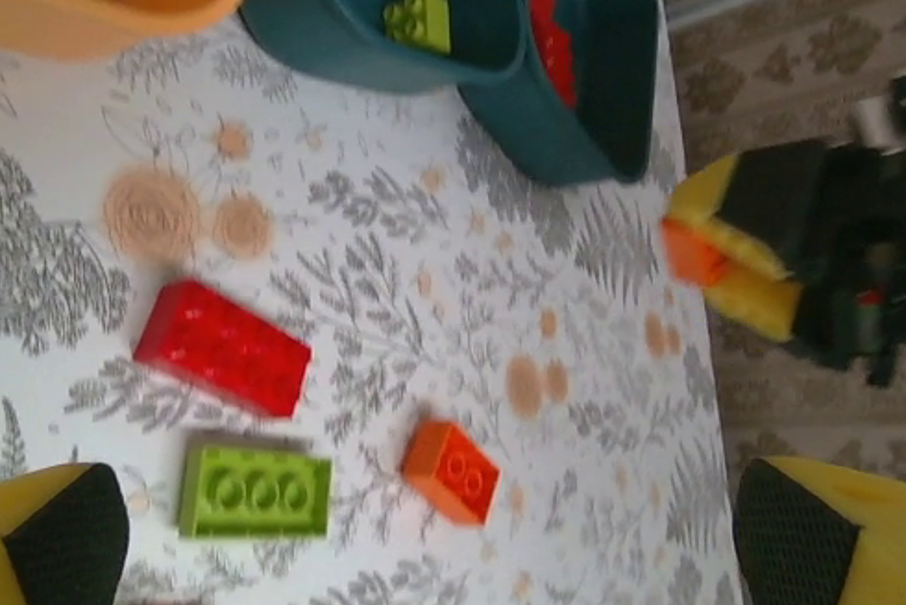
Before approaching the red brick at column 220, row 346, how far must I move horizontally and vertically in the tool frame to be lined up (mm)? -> It's 74 mm to the left and 83 mm down in the gripper's frame.
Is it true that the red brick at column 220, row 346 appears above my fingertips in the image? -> Yes.
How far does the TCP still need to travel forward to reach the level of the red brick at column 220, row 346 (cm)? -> Something like 15.1 cm.
